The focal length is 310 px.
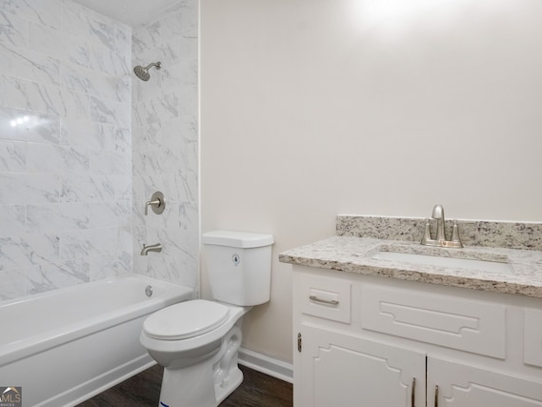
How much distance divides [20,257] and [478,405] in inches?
97.1

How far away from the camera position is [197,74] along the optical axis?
2.14m

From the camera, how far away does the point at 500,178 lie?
127cm

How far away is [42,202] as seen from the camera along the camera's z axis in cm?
207

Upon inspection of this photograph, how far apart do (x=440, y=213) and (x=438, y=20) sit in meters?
0.84

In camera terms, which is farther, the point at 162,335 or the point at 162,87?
the point at 162,87

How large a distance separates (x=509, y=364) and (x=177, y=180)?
205 centimetres

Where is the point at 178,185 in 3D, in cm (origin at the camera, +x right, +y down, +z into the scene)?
(-69, -13, 228)

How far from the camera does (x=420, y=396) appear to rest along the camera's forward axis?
0.92 metres

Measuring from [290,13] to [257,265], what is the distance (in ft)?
4.70

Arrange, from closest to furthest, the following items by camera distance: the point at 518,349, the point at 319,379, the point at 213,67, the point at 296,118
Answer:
the point at 518,349 < the point at 319,379 < the point at 296,118 < the point at 213,67

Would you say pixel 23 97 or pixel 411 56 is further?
pixel 23 97

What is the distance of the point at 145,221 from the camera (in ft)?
8.21

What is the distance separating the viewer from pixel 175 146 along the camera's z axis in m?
2.28

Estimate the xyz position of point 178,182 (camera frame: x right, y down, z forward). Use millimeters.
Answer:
(-685, -155, 2277)

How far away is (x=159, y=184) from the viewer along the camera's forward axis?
240 centimetres

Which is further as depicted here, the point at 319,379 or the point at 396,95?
the point at 396,95

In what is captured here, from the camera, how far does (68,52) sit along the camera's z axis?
2.18 meters

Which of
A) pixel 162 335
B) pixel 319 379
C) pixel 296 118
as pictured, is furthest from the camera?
pixel 296 118

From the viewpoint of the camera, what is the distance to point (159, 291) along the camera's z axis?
88.9 inches

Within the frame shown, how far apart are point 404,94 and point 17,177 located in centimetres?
232

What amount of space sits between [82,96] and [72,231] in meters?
0.99

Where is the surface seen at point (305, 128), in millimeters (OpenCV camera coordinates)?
(188, -414, 1706)
